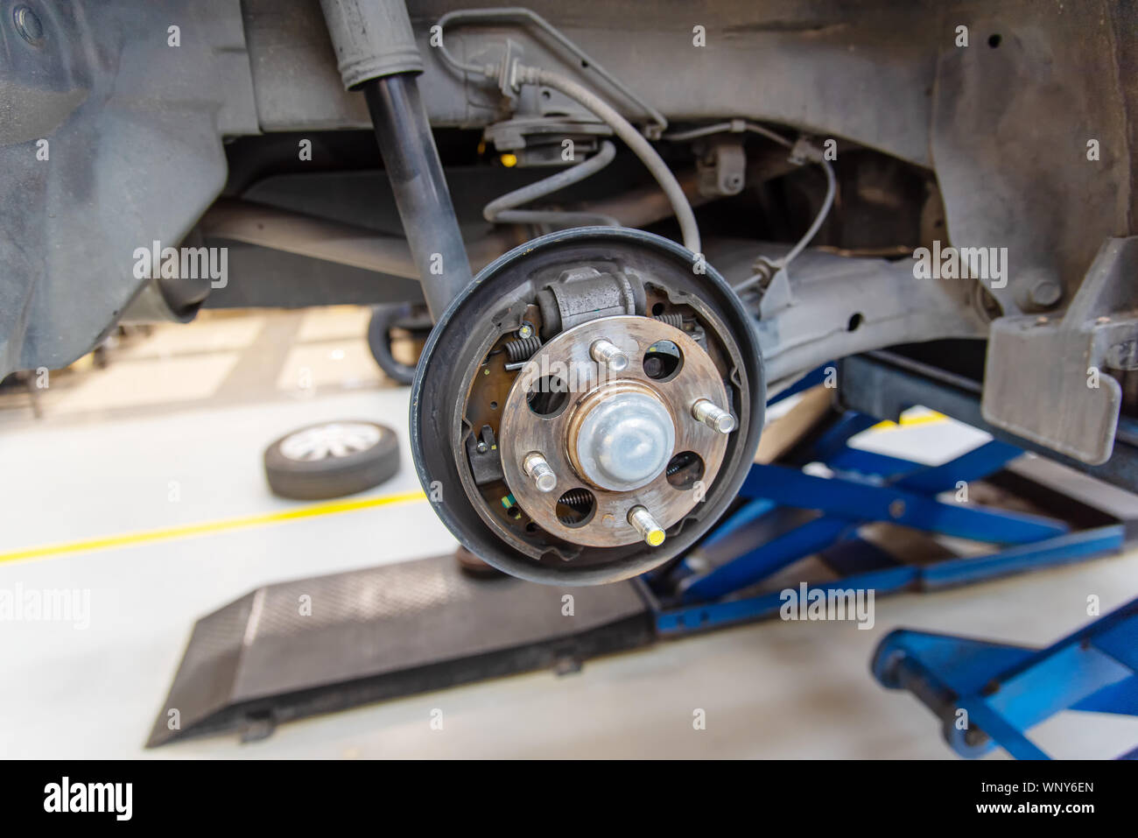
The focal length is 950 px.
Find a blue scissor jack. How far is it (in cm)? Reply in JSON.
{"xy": [838, 520], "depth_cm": 185.3}
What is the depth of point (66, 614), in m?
1.936
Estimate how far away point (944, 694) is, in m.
1.446
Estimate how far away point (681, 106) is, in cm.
128.2
